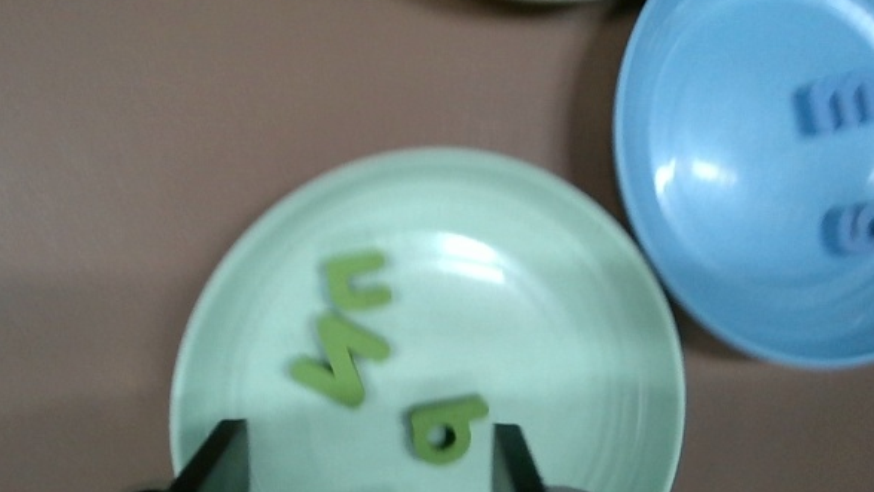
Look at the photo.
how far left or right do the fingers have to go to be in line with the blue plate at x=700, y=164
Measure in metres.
Right 0.137 metres.

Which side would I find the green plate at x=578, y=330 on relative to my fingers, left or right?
Right.

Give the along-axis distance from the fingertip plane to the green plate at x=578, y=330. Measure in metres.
0.073 metres.

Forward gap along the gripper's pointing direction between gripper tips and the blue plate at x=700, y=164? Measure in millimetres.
92 millimetres.

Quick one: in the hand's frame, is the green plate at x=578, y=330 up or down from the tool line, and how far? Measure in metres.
Up 0.021 metres.

